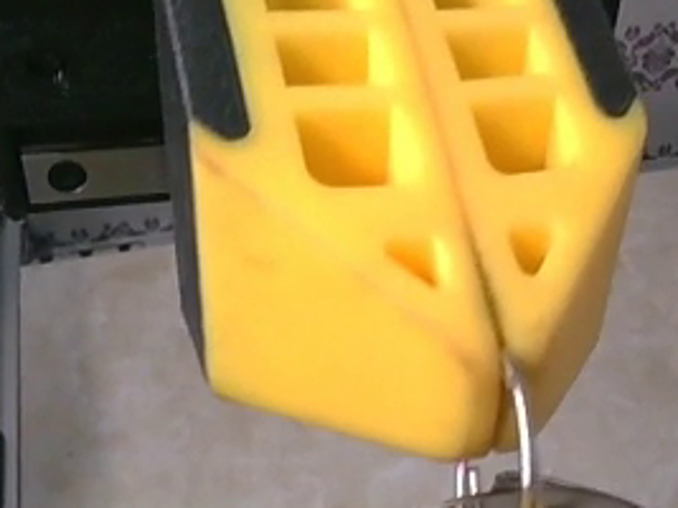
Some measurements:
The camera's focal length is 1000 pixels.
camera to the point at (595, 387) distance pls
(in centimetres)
The camera is 68.4 cm from the point at (595, 387).

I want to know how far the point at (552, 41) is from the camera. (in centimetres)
Looks like 11.5 cm.

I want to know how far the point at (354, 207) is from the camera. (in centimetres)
It's roughly 9.9 cm from the lens.

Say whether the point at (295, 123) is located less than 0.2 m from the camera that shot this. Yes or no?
Yes.

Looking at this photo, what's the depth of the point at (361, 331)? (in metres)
Depth: 0.099 m.

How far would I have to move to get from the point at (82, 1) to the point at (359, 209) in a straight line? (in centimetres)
Around 6.8 cm.

